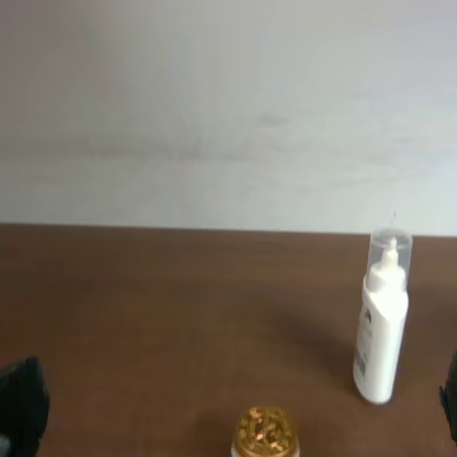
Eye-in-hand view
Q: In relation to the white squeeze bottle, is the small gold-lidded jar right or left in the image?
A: Left
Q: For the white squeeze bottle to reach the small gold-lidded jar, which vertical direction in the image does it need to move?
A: Down
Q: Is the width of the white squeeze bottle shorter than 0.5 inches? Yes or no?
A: No
